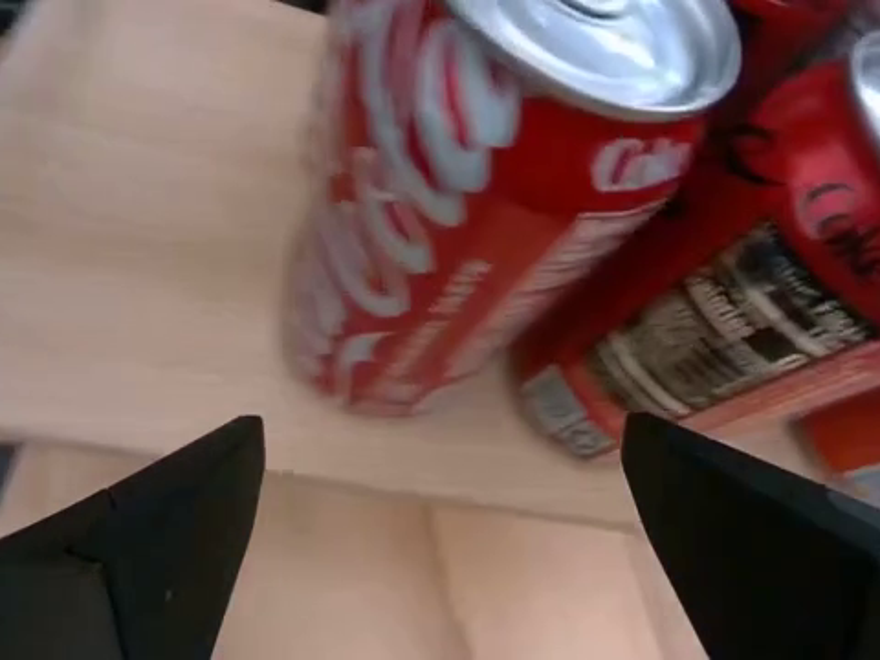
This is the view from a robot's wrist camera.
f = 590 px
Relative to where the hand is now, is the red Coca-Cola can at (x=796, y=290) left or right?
right
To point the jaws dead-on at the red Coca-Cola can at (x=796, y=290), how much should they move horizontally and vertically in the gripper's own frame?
right 0.065 m / up 0.024 m
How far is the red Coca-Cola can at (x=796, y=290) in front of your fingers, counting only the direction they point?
0.012 m
